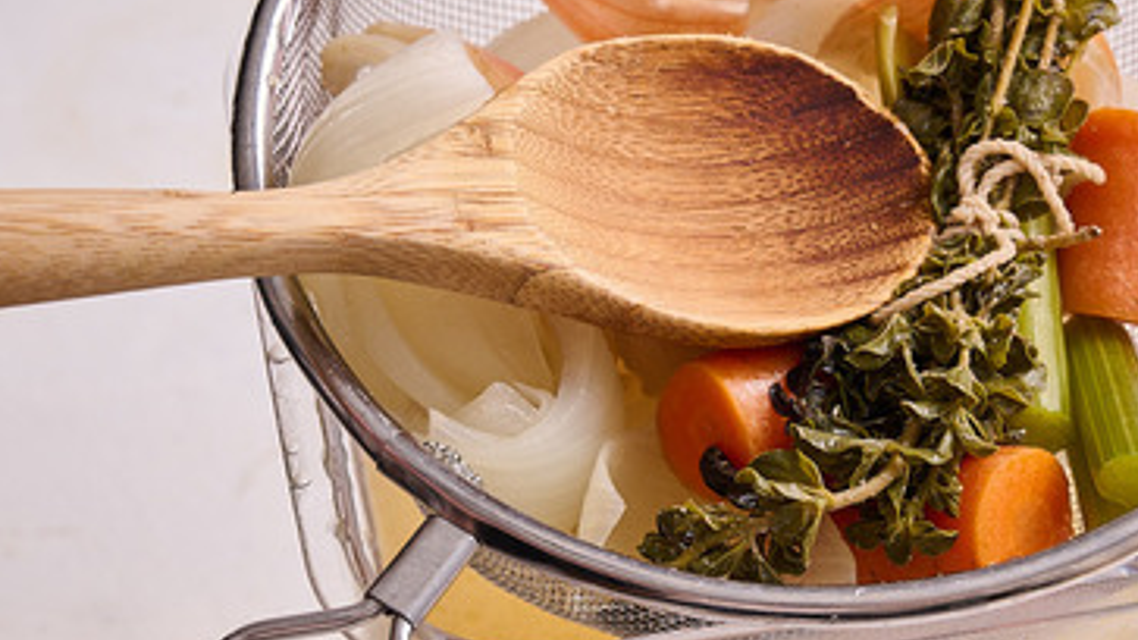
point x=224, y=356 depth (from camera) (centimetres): 68.7
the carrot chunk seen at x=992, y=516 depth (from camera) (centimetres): 50.5
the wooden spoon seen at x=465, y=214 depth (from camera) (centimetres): 48.4
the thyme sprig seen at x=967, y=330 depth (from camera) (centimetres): 50.9
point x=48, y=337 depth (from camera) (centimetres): 68.5
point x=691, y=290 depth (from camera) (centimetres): 51.2
